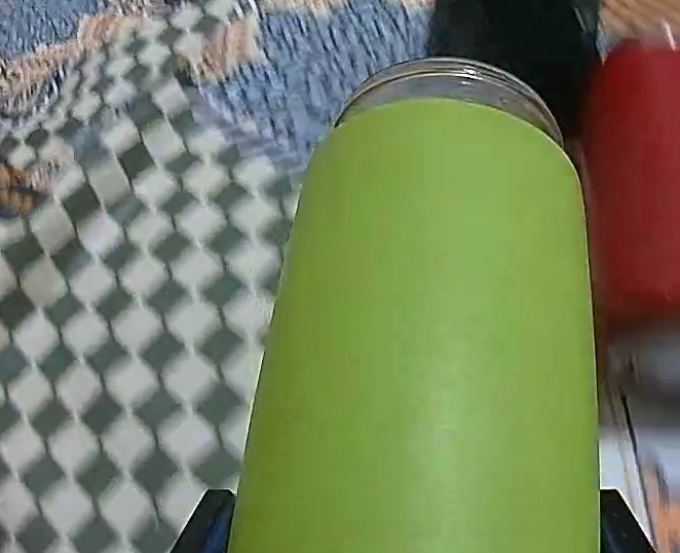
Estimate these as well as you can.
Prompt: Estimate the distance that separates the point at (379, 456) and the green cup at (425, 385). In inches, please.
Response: Around 0.5in.

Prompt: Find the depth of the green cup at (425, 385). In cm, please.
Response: Its depth is about 8.6cm.

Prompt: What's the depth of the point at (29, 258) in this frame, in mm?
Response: The camera is 218mm from the point at (29, 258).

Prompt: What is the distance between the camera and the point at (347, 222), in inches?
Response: Its depth is about 4.2in.

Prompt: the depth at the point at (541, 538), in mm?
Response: Roughly 78mm.

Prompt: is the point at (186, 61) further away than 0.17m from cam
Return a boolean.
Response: true

